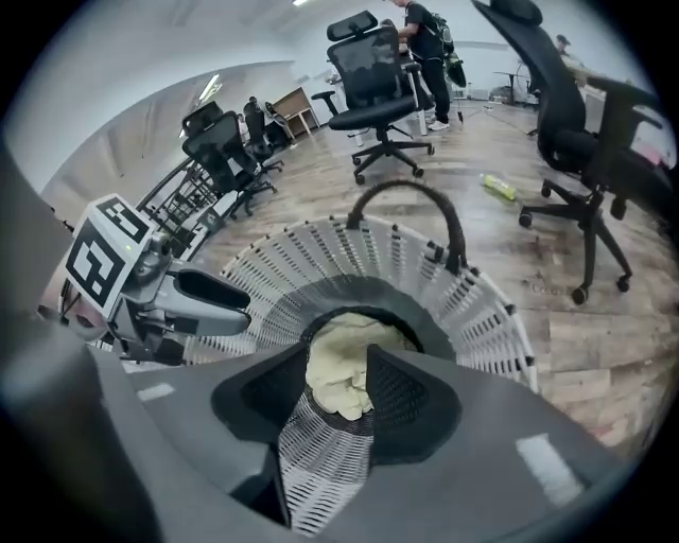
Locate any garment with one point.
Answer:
(342, 377)
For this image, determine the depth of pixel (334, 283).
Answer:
That's 35.1 centimetres.
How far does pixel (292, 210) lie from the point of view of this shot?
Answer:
Approximately 119.2 centimetres.
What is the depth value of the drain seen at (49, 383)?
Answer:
I can't find the drain in this picture.
